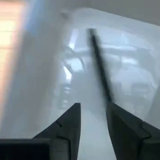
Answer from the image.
1. if the hand moves 200 mm straight ahead, does it still fall short of the black pen located at (98, 68)
(A) No
(B) Yes
A
2. In the wrist camera image, what side-to-side and up-down translation aligns the tool tip with the black pen located at (98, 68)? Report lengths in millimetres.
12 mm right; 10 mm up
